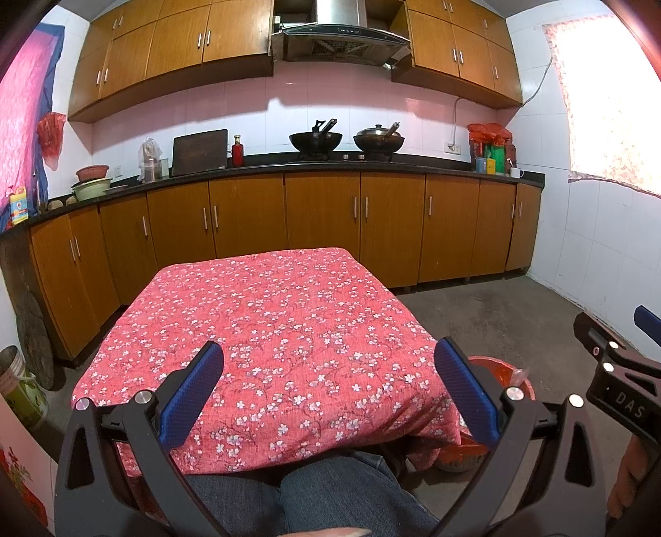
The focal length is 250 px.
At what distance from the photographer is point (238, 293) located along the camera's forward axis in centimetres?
49.2

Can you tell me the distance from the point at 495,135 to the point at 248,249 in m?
2.015

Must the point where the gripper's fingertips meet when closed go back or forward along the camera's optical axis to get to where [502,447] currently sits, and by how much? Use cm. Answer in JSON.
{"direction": "back", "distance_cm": 8.7}

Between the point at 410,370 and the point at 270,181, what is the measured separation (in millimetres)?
1094

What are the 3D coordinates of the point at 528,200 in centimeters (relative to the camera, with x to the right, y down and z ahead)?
(148.3, -51.1, 142.5)

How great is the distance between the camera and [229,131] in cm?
149.2

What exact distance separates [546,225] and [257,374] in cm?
218.1

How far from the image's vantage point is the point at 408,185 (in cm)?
127.3

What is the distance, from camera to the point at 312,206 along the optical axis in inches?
48.56

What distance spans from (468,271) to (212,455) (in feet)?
5.678

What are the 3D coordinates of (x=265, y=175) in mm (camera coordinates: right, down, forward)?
(-310, -447, 1139)

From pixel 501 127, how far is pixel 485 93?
37.1cm

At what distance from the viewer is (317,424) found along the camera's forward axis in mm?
228

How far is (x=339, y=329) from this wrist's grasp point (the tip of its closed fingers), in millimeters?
254

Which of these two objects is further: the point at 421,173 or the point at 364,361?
the point at 421,173

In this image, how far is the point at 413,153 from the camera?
175.2 cm

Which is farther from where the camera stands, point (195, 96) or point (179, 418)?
point (195, 96)

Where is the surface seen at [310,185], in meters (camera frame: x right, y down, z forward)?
(-0.093, -0.406, 1.195)

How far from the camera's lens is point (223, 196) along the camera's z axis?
3.722ft

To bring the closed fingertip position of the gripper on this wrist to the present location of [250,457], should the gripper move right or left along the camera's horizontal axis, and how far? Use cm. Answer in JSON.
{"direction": "left", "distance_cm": 8.1}

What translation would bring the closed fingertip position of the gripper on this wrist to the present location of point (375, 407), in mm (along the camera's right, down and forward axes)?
(50, 118, 117)

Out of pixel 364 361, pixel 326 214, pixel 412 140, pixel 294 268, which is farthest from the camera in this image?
pixel 412 140

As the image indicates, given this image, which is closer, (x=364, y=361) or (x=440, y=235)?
(x=364, y=361)

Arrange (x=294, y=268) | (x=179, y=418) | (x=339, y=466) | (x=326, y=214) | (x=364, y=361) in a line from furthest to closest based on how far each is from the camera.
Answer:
(x=326, y=214) > (x=294, y=268) > (x=364, y=361) > (x=339, y=466) > (x=179, y=418)

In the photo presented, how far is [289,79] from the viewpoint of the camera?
1.430 meters

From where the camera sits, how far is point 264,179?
114.4cm

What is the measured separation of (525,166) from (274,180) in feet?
6.586
